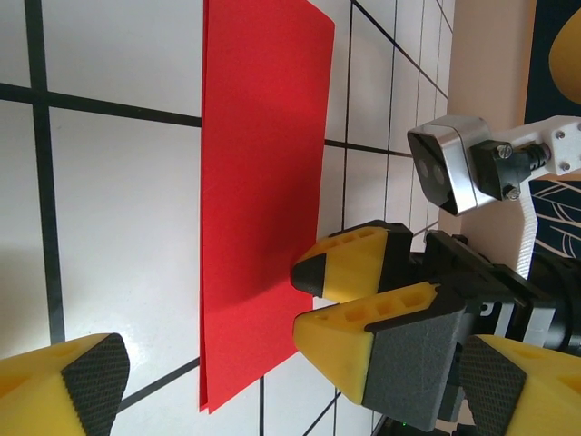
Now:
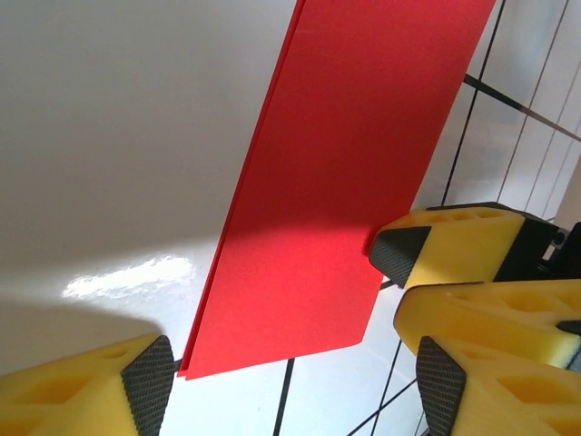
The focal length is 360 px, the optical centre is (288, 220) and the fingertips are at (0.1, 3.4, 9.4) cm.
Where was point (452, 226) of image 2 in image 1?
[341, 249]
